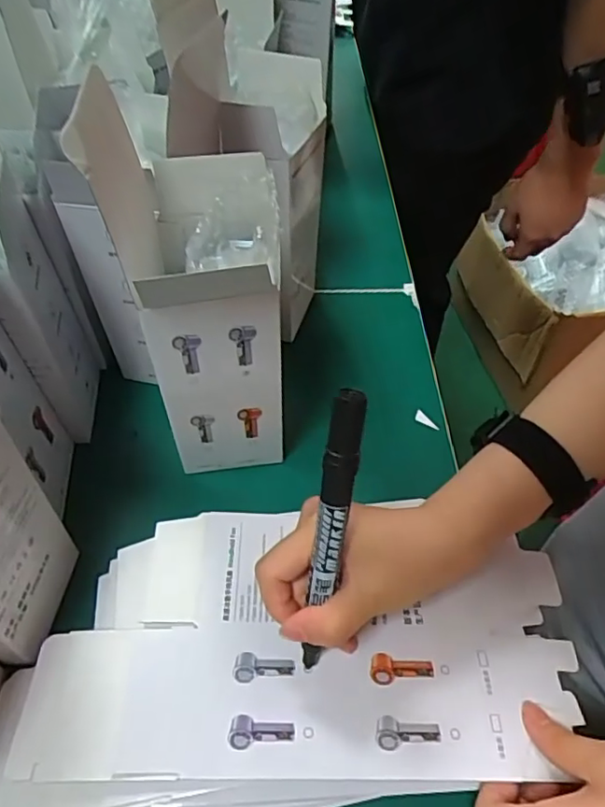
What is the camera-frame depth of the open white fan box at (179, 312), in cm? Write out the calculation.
Edges: (94, 66), (246, 467)
Real size across the view ≈ 26.5 cm
Size in the image = sqrt((246 - 94)^2 + (467 - 66)^2) = 429 px
Focal length ≈ 570 px
Depth = focal length * real size / size in the image = 570 * 26.5 / 429 = 35.2 cm
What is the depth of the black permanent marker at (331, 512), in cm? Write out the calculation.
Edges: (352, 388), (306, 670)
Real size across the view ≈ 13.2 cm
Size in the image = sqrt((352 - 306)^2 + (670 - 388)^2) = 286 px
Depth = focal length * real size / size in the image = 570 * 13.2 / 286 = 26.3 cm
